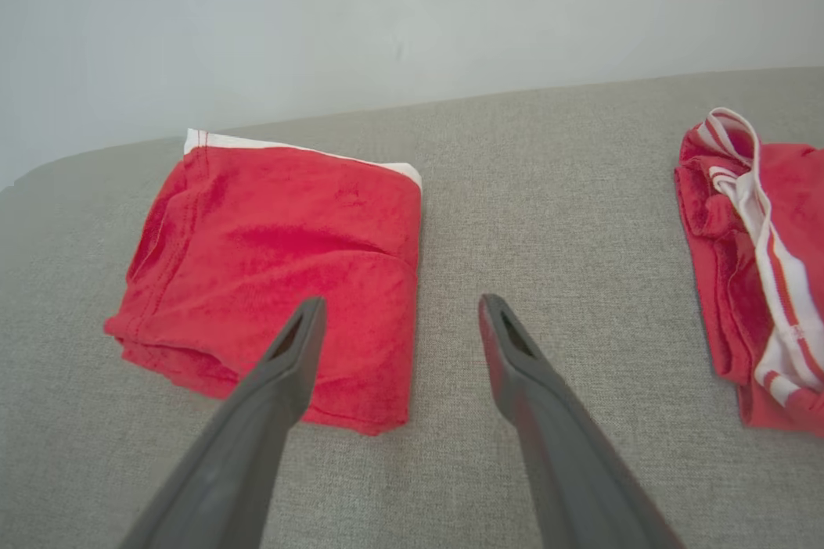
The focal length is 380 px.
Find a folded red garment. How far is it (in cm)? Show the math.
Pixel: (275, 243)
Edges: (133, 258), (415, 304)
Apparent size = √((415 − 133)² + (304 − 258)²) = 286 px
Physical size ≈ 16.2 cm
Depth = focal length × physical size / apparent size = 380 × 16.2 / 286 = 21.5 cm
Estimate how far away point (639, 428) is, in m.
0.165
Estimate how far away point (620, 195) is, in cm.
23.8
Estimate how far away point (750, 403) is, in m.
0.156
